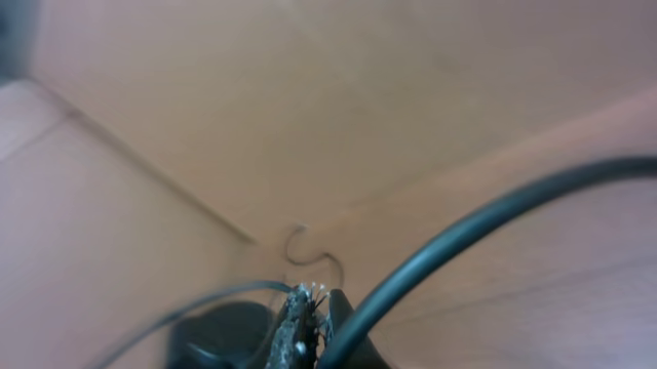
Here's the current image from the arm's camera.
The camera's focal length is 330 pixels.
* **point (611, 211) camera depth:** 40.0 cm.
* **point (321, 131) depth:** 69.1 cm.
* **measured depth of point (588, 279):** 37.6 cm.
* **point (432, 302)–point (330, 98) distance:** 39.3 cm.
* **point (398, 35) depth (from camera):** 50.7 cm.
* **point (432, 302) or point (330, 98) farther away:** Point (330, 98).
